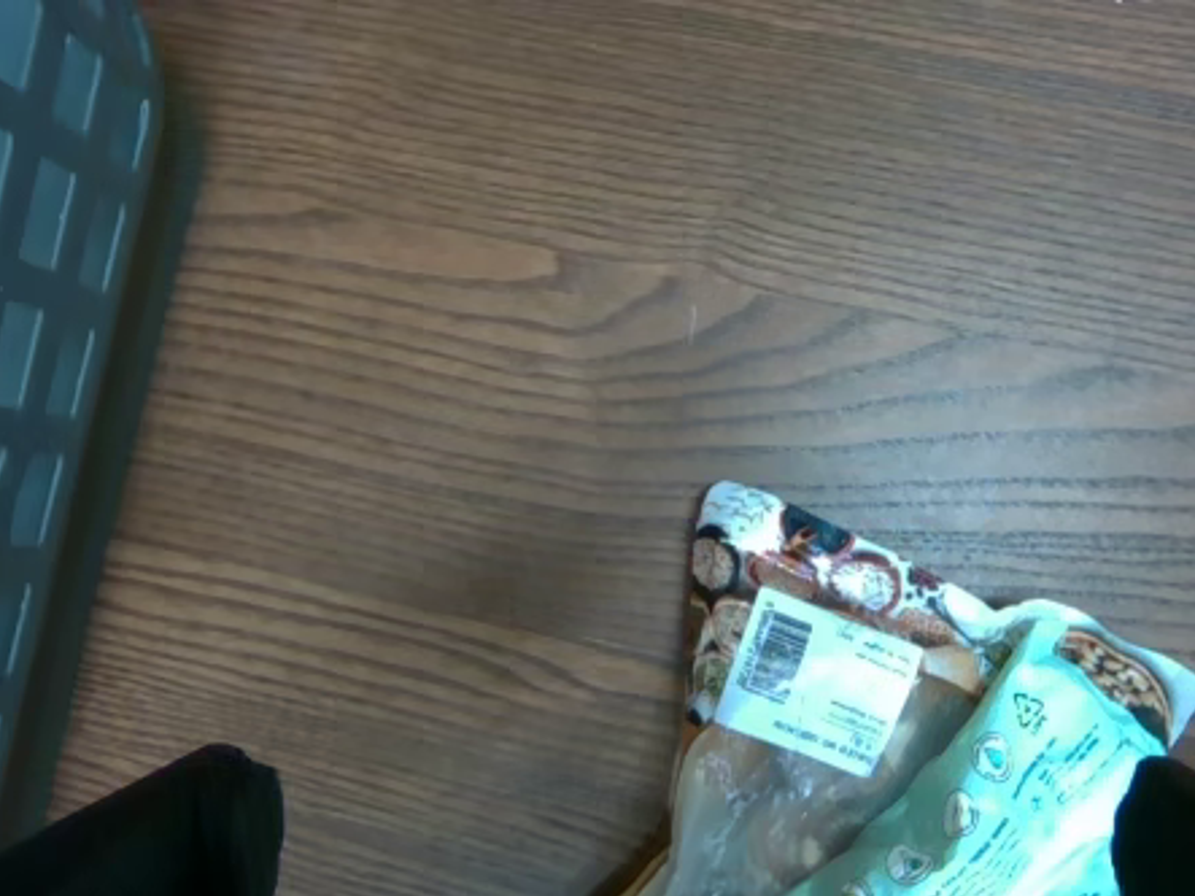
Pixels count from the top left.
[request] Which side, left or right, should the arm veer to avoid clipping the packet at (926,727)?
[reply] left
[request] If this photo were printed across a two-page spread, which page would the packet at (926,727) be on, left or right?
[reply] right
